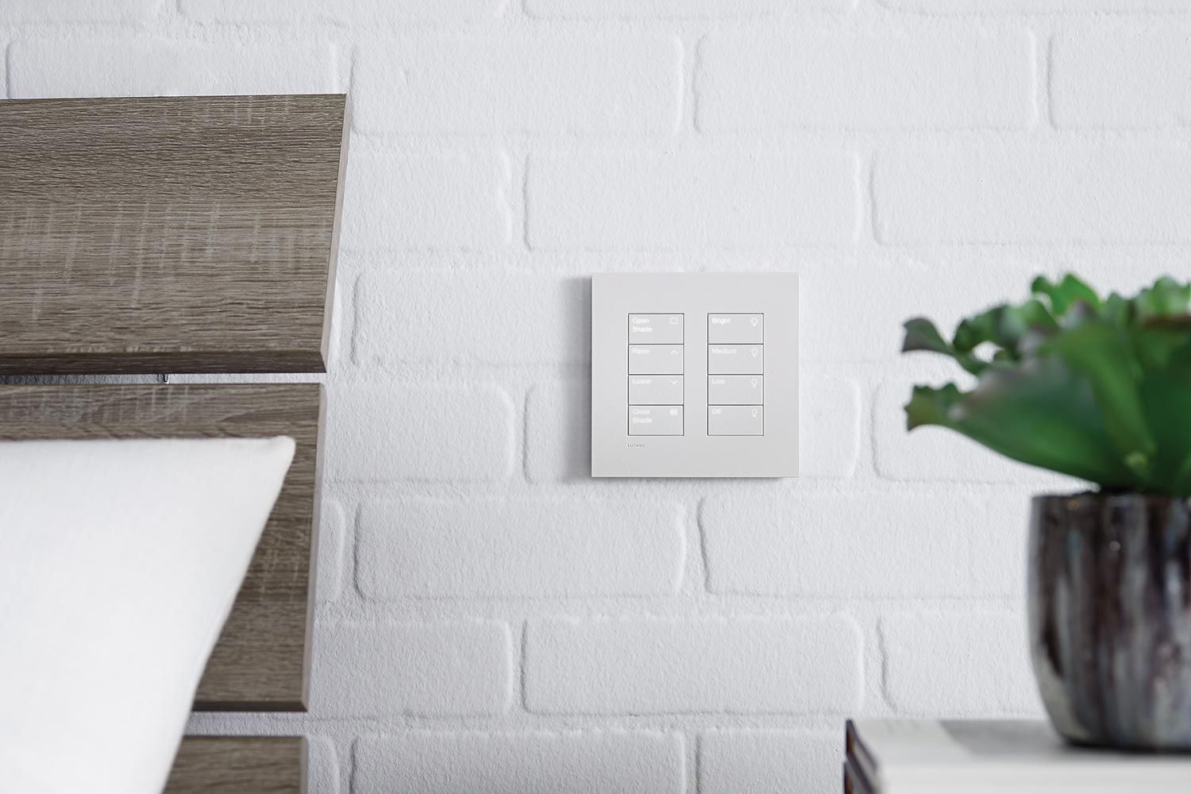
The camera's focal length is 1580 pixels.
Weighing the green succulent leaf at [1028, 420] against the white wall plate for camera distance, the nearer is the green succulent leaf.
Of pixel [94, 549] and pixel [712, 676], the one in front from the camera's view is pixel [94, 549].
The range from the camera to pixel [741, 321] is 0.903 meters.
The distance between the lens and pixel [17, 78] is 0.929 meters.
